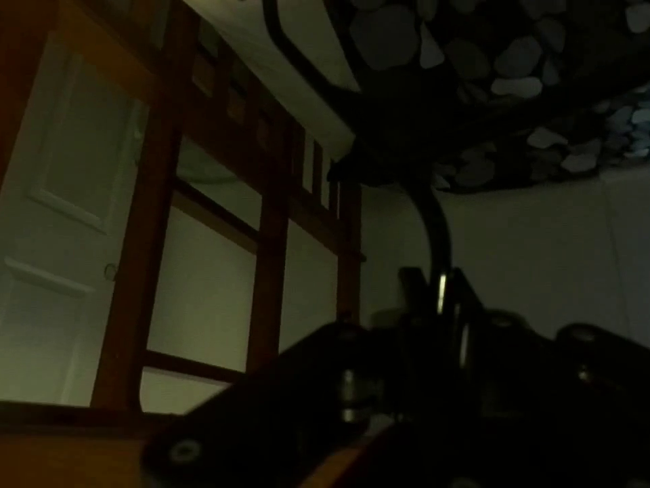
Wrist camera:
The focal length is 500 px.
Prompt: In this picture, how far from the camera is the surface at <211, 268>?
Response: I'd say 1.36 meters.

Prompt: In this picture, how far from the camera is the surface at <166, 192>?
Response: I'd say 0.80 meters.

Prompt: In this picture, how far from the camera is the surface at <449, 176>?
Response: I'd say 1.22 meters.

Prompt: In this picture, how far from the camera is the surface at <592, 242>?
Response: I'd say 1.23 meters.

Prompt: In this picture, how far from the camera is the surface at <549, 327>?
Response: I'd say 1.21 meters.

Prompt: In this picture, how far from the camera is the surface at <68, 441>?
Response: I'd say 0.28 meters.

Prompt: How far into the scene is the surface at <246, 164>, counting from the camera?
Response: The surface at <246, 164> sits about 1.01 meters away.

